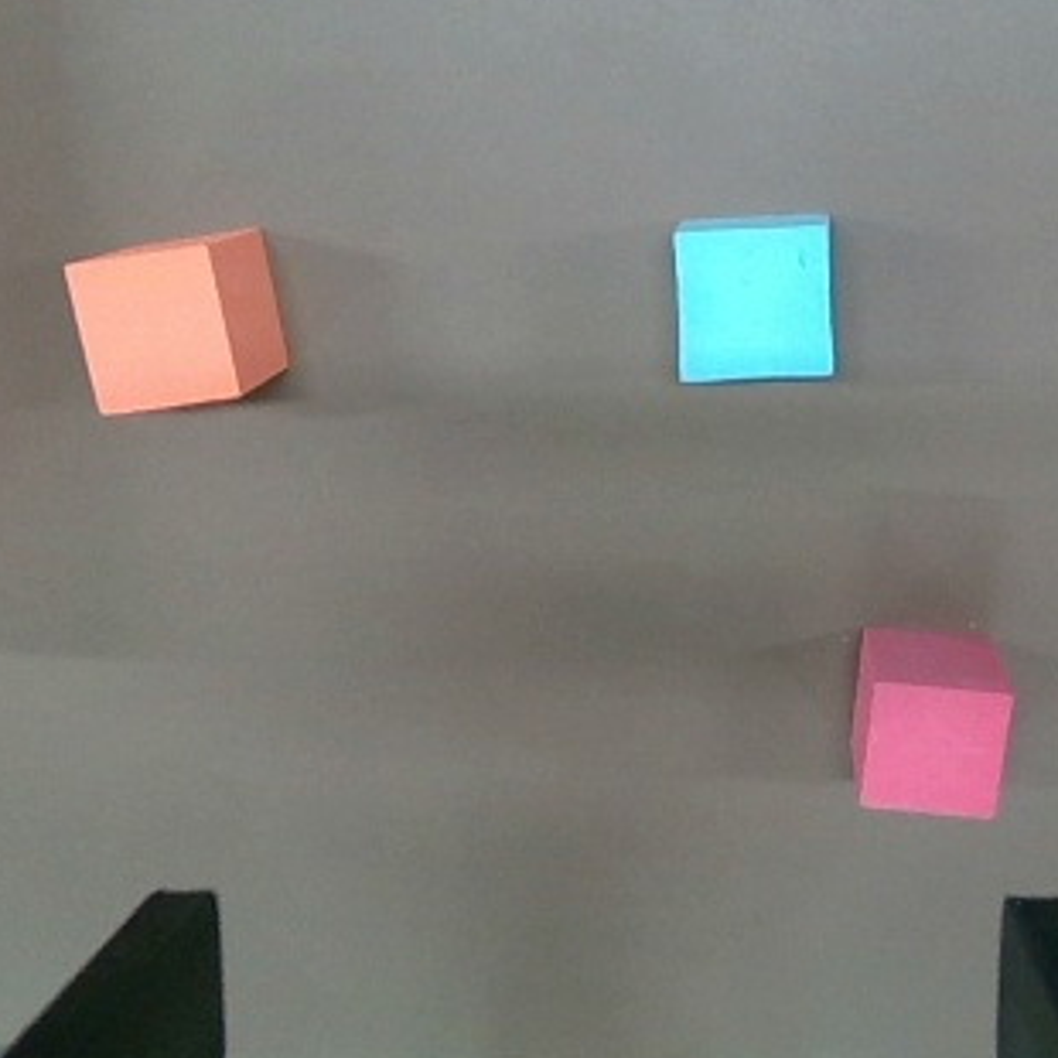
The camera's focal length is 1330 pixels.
Input: Judging by the image, how wide do you think the blue block at pixel [752, 278] is in inches? A rough figure will do.
Output: 2
